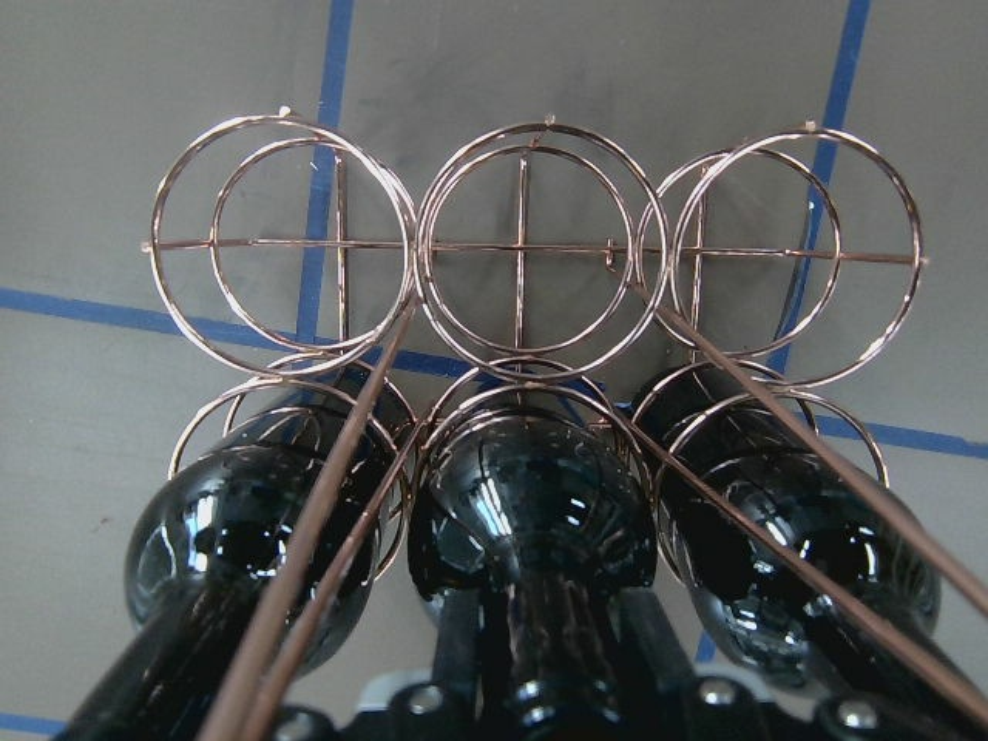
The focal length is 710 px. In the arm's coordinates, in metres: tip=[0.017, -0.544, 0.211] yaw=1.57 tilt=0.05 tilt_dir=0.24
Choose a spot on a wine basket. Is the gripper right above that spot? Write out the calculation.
Wine basket: pixel (524, 244)
Going straight down, the gripper lands at: (517, 426)
Offset right in the image ≈ 0.005 m
Offset up in the image ≈ 0.092 m
Image right, in the arm's axes = (cos(yaw), sin(yaw)) = (cos(1.57), sin(1.57)) = (0.001, 1.000)
Image up, in the arm's axes = (-sin(yaw), cos(yaw)) = (-1.000, 0.001)
Move = offset right * image right + offset up * image up = 0.005 * (0.001, 1.000) + 0.092 * (-1.000, 0.001) = (-0.092, 0.005) m
Target = tip + move = (0.017, -0.544) + (-0.092, 0.005) = (-0.075, -0.539) m
Distance to move = sqrt((-0.092)^2 + 0.005^2) = 0.092 m
Lined up (within 0.02 m)? 0.092 >= 0.02, so no
